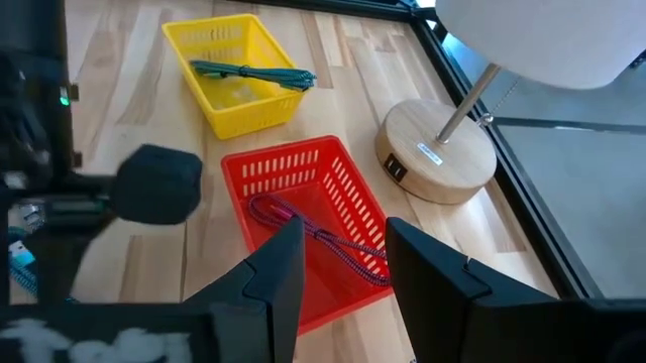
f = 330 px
TCP lateral offset to the yellow basket at 247,105 - Left: 8.3 centimetres.
the yellow basket at 247,105 camera range - 32.3 centimetres.
gripper advance to level with the red basket at 304,170 - 21.0 centimetres.
required lateral move for the red basket at 304,170 - Left.
